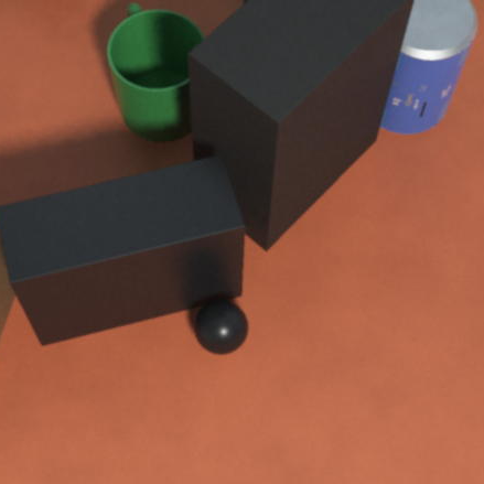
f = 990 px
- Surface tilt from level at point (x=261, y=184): 90 degrees
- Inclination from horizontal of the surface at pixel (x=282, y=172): 90 degrees
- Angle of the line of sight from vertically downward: 25 degrees
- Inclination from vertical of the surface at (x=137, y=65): 3 degrees
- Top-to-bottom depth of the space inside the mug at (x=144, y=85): 7.4 cm
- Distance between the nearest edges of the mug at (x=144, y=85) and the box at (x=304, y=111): 3.9 cm
